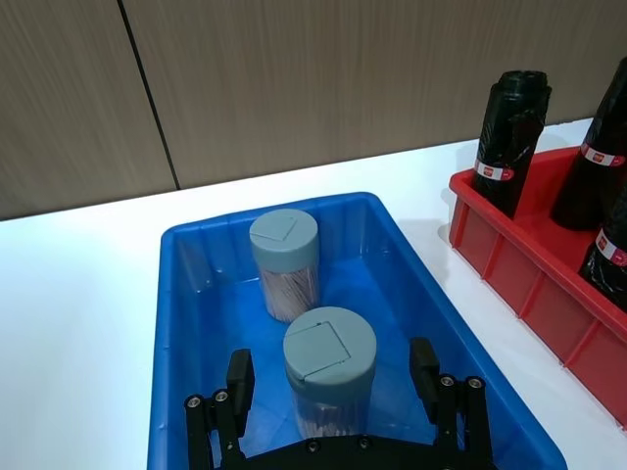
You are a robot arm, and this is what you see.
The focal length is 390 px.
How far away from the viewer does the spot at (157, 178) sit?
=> About 18.6 inches.
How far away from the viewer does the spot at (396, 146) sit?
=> About 21.2 inches.
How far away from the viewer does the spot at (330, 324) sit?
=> About 8.1 inches.
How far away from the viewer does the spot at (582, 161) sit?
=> About 13.4 inches.
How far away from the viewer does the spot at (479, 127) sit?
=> About 22.0 inches.
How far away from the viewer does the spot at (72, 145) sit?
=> About 16.6 inches.
